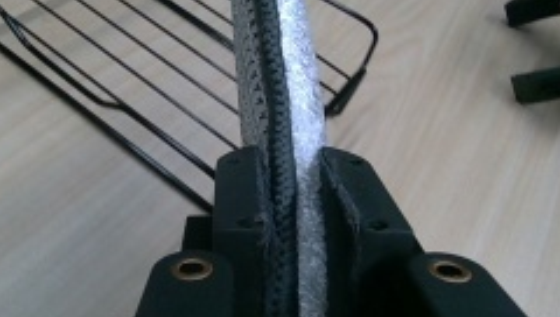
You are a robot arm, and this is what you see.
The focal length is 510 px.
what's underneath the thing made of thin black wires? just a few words a pale wood-grain surface
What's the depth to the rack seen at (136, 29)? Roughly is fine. Approx. 32 cm.
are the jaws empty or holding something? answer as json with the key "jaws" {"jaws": "holding something"}
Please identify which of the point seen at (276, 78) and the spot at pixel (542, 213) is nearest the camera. The point seen at (276, 78).
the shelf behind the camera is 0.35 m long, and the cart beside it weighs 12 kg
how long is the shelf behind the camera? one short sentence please the shelf behind the camera is 0.35 m long.
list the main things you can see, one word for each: gripper, rack, fabric, surface
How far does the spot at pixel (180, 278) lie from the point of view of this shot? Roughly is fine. Approx. 7 cm.
